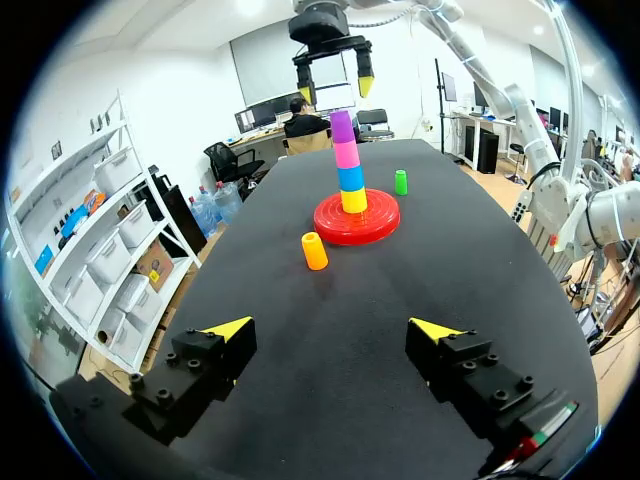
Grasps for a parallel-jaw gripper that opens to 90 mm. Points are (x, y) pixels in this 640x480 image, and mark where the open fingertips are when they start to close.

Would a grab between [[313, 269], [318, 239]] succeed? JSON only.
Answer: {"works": true}

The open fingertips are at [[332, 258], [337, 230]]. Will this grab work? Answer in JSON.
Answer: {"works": false, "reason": "misses"}

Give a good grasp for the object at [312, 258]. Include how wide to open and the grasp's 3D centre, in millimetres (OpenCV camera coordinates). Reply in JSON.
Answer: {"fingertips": [[300, 258], [330, 249]], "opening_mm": 49, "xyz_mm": [-23, 15, 328]}

